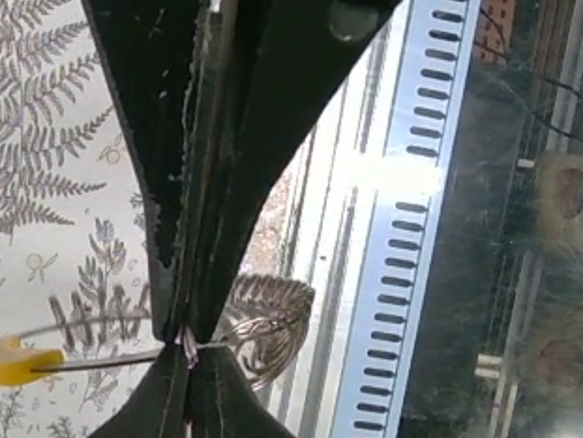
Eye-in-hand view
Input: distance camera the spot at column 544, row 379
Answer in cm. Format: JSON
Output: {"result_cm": 45.4}
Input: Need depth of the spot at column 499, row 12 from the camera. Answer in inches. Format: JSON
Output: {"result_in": 17.5}
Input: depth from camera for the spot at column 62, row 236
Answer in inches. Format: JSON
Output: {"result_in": 15.6}
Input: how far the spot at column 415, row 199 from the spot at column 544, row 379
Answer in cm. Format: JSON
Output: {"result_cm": 13.7}
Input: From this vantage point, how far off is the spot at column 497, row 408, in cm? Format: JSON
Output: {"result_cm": 44.9}
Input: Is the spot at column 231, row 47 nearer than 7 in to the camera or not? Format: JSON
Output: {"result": true}
